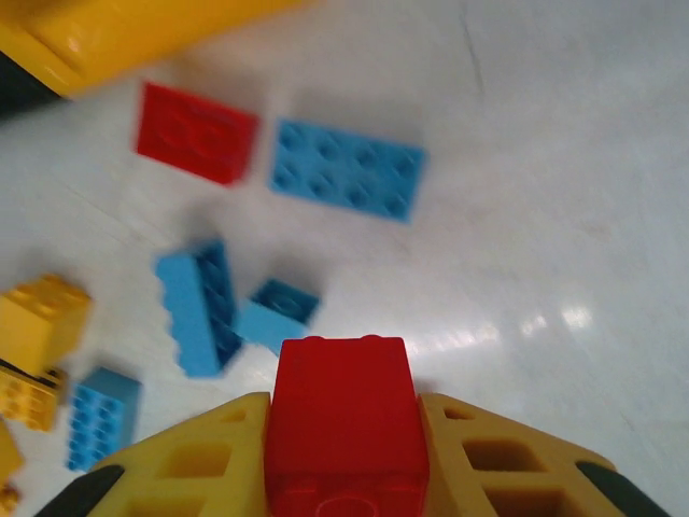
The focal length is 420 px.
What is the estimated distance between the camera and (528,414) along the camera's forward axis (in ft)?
0.701

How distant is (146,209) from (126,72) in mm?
71

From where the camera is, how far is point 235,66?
7.50 inches

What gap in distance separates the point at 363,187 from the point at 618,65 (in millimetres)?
110

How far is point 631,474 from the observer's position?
0.213 m

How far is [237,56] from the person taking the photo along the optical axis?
0.620 feet

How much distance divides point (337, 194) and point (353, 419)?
11.6 cm

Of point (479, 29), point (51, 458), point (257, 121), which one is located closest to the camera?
point (479, 29)

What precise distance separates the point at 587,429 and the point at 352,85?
0.202 m

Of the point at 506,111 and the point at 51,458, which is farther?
the point at 51,458

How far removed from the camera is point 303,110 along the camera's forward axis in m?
0.191

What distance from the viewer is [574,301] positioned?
19.3cm

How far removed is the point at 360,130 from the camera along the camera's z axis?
7.43 inches

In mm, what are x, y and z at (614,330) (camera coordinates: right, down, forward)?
(127, 32, 194)

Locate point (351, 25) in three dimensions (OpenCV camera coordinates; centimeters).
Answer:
(0.5, -9.9, 17.7)

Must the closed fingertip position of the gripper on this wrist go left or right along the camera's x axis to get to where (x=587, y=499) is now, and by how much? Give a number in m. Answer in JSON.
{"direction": "right", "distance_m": 0.030}

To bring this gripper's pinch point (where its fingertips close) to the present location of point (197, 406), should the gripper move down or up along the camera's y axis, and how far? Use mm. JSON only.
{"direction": "down", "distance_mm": 53}

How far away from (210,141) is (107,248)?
3.86 inches

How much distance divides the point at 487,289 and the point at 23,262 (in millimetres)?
258

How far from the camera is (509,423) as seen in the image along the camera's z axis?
75 mm

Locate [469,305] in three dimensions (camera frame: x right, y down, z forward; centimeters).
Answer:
(6.3, 2.2, 20.3)

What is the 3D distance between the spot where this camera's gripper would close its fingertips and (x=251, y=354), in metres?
0.151

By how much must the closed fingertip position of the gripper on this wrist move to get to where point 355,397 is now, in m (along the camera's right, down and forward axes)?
(0.002, -0.009, -0.012)

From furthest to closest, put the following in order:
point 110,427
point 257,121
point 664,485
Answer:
point 110,427
point 664,485
point 257,121

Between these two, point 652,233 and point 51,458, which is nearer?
point 652,233

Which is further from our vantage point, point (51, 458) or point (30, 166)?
point (51, 458)

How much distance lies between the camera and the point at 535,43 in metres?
0.167
